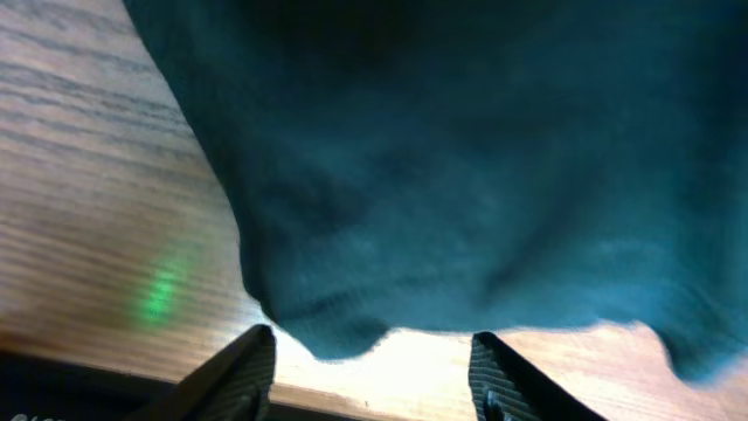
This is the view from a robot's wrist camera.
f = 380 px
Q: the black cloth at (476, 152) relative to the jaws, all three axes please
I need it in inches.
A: 0.8 right / 2.0 up / 0.0 back
